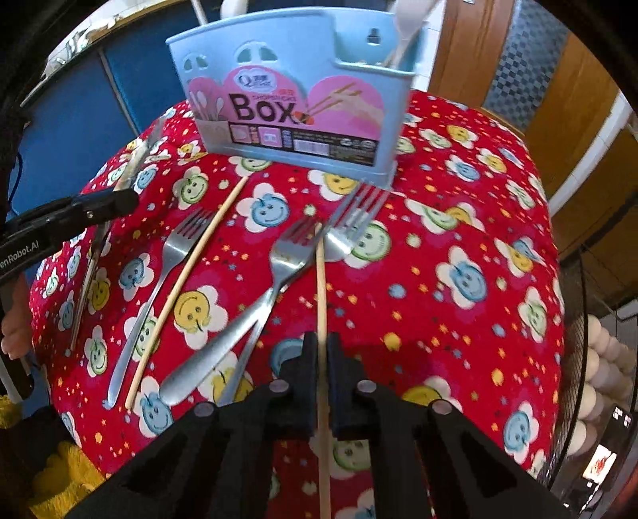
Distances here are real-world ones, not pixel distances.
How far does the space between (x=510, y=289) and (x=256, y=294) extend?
0.174 metres

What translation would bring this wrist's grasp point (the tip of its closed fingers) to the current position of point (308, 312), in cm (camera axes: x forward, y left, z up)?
(0.9, 0.7, 1.7)

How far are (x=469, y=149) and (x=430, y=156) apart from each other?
0.066 meters

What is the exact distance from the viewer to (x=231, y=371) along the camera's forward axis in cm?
12.5

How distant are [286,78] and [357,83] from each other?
0.044 meters

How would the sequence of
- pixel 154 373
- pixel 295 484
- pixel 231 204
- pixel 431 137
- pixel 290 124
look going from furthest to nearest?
pixel 431 137
pixel 231 204
pixel 290 124
pixel 154 373
pixel 295 484

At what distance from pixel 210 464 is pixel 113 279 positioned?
0.590 ft

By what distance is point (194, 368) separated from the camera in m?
0.125

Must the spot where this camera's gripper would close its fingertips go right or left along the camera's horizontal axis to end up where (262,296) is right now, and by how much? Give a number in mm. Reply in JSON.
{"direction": "left", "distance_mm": 35}

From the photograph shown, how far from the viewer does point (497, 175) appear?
20.0cm

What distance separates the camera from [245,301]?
0.142 m

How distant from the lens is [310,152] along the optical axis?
0.168 m

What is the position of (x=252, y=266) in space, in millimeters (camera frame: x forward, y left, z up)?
(151, 43, 7)

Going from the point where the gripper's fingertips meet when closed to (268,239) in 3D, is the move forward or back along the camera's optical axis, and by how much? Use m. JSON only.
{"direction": "forward", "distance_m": 0.031}

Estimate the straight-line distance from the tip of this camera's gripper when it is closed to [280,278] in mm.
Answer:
46

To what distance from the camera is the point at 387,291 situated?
5.53 inches

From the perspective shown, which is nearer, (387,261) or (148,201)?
(387,261)

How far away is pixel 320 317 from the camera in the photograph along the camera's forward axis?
0.413ft

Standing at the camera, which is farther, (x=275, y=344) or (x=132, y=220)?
(x=132, y=220)

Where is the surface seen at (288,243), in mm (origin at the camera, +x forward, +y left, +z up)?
(147, 19, 20)

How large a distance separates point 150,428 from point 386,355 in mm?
154

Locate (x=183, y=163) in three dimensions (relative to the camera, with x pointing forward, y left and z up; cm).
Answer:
(18.6, 12.8, 10.7)

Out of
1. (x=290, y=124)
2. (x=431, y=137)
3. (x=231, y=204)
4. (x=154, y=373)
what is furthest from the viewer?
(x=431, y=137)

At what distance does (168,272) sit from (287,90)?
147mm

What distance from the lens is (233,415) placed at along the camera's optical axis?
6.4cm

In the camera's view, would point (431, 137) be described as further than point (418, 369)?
Yes

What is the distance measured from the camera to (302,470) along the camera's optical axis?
3.91 inches
